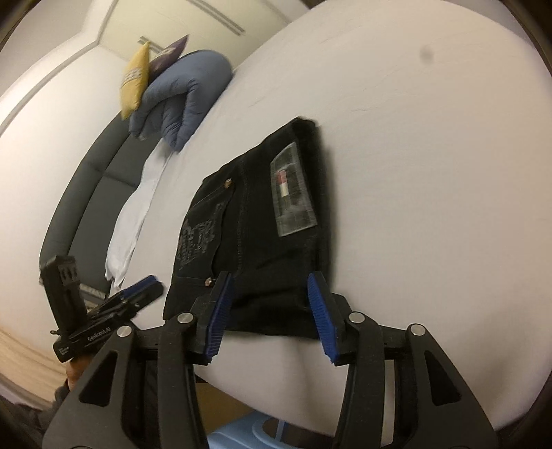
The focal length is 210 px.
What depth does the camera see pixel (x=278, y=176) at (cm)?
approx. 17.6 cm

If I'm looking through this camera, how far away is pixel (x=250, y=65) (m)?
approx. 0.810 m

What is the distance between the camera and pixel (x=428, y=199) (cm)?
approx. 10.9 cm

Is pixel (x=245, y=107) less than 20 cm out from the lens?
nope

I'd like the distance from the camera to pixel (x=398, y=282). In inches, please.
approx. 4.2 in

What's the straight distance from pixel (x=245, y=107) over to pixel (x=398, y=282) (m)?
approx. 0.488 m

